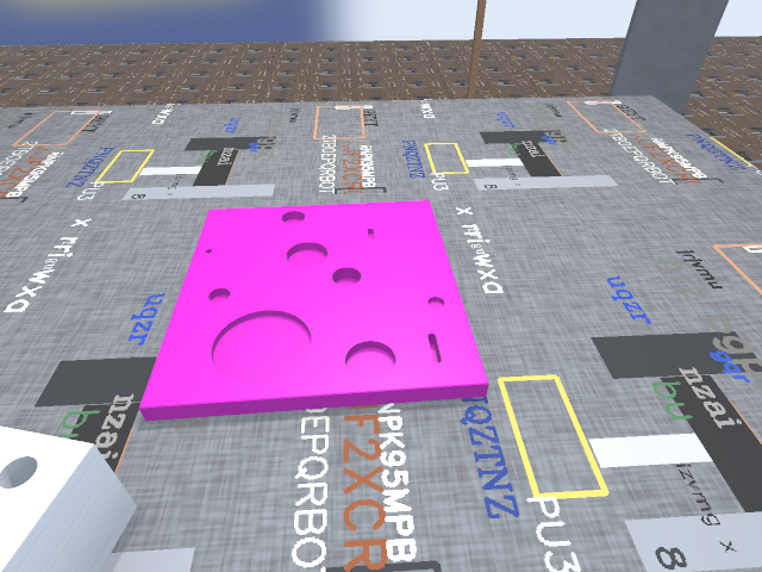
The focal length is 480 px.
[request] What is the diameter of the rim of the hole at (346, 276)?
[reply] 1.9cm.
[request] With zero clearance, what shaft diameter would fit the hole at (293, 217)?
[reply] 1.8cm.
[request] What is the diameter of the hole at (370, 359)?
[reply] 2.7cm.
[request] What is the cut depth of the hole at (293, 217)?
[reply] 0.7cm.
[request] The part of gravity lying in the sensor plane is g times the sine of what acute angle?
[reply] 50 deg.
